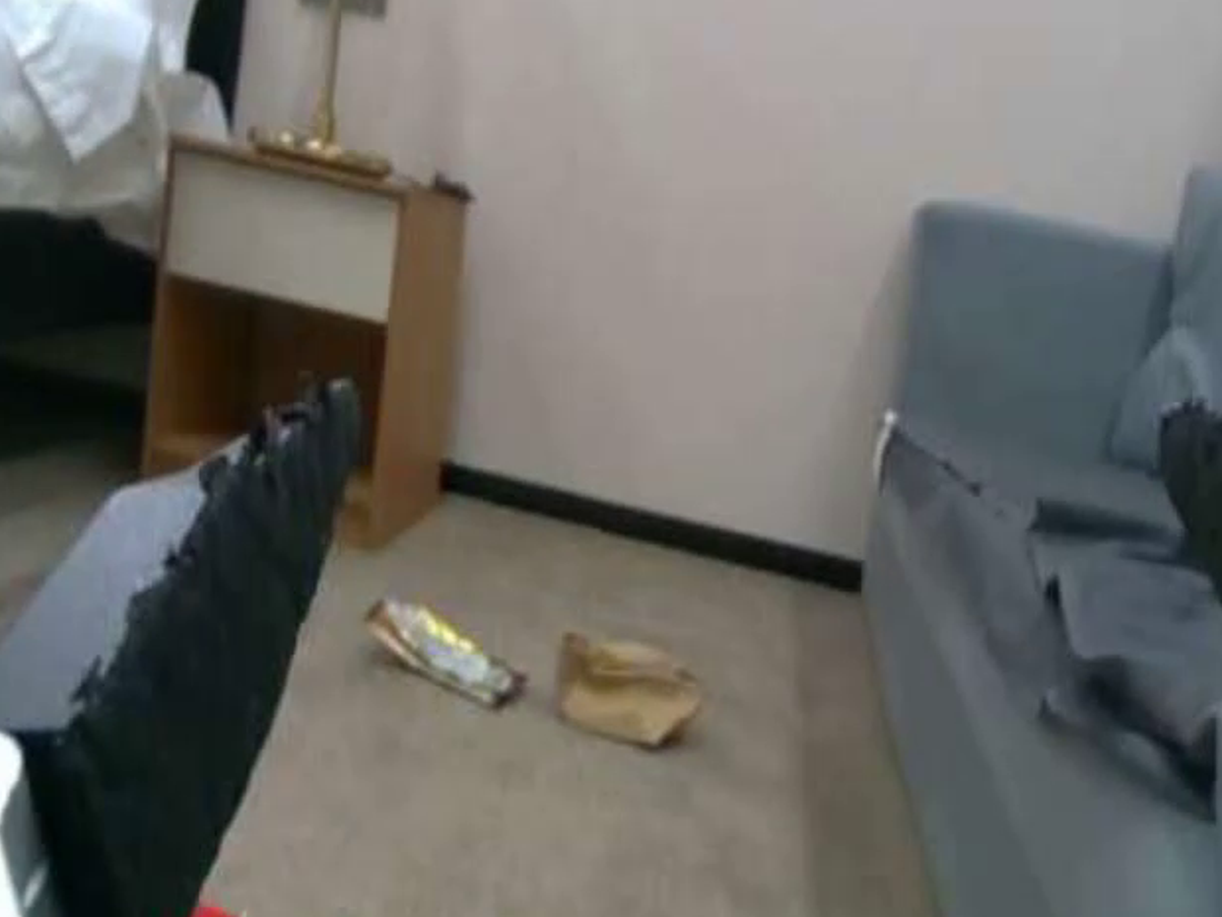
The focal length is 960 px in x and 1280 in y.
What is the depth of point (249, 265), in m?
1.498
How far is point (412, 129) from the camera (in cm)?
187.2
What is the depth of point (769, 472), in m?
1.869
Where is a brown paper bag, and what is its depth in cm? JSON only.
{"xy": [629, 691], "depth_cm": 117.3}
